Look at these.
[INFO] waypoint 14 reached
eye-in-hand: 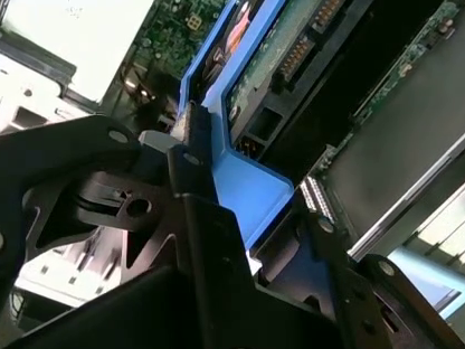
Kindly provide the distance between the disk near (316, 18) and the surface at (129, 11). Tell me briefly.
Around 18.5 centimeters.
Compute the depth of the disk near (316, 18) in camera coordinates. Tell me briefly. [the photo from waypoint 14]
I'd say 12.0 centimeters.
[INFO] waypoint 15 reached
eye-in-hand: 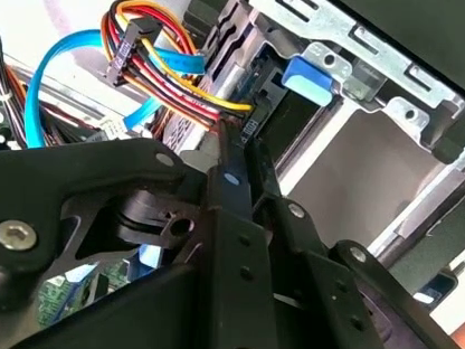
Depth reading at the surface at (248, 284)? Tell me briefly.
Roughly 8.1 centimeters.
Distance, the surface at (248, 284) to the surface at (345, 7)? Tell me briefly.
Looks like 8.5 centimeters.
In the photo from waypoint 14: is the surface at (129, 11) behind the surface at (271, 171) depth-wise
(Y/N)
Y.
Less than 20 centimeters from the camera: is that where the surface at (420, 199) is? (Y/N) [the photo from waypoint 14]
N.
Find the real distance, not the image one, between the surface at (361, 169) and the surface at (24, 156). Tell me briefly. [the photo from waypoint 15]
Close to 18.4 centimeters.
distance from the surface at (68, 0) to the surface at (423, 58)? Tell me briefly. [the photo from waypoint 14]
Straight line: 34.2 centimeters.
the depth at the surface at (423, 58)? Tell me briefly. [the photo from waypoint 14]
Maybe 45.0 centimeters.
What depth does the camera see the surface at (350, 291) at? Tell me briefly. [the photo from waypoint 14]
Close to 9.7 centimeters.
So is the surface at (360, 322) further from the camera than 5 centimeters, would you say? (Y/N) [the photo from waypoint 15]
Y.
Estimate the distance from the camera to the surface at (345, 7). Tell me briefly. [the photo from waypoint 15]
I'd estimate 12.6 centimeters.
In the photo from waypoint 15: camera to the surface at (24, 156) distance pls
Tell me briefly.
Its depth is about 8.5 centimeters.
